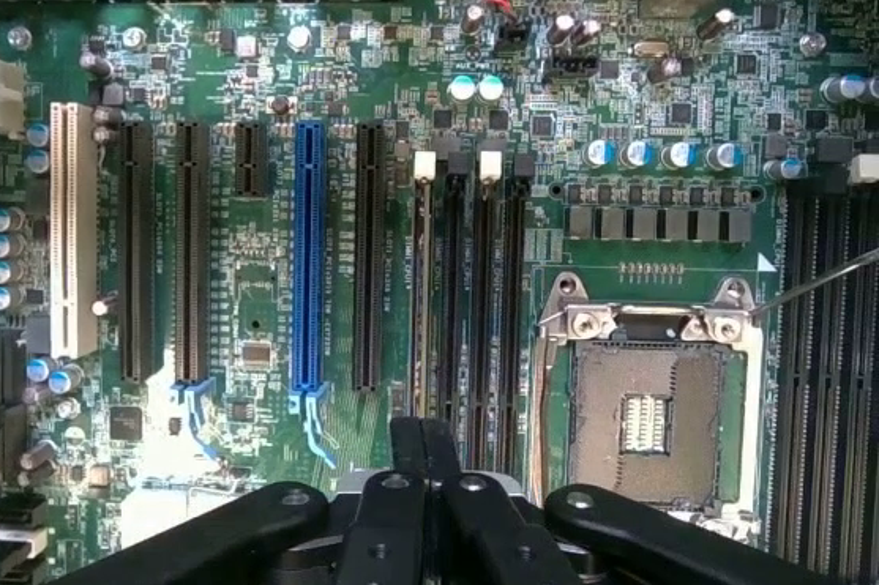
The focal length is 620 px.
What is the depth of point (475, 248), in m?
0.210
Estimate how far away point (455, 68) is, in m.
0.210
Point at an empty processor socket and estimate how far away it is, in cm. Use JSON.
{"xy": [654, 415], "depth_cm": 21.0}
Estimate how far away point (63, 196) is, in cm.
20.5
